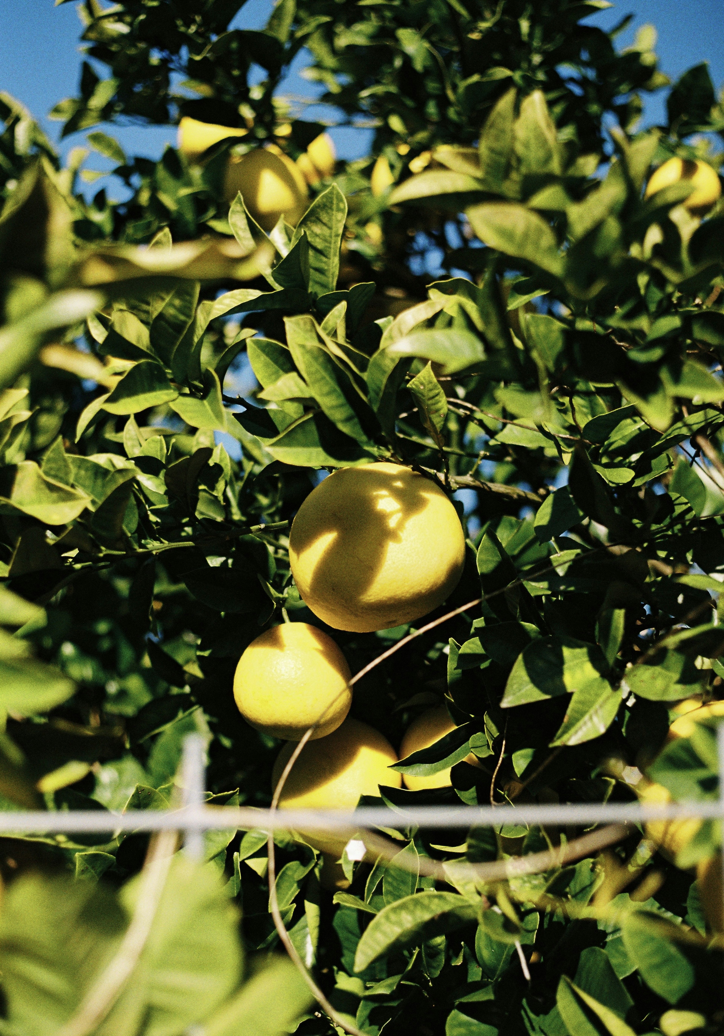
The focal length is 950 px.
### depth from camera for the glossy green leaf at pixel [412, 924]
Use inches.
22.6

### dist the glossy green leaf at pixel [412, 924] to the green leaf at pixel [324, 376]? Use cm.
34.7

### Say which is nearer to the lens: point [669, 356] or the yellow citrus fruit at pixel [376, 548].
point [669, 356]

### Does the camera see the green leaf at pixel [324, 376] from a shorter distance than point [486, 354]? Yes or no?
No

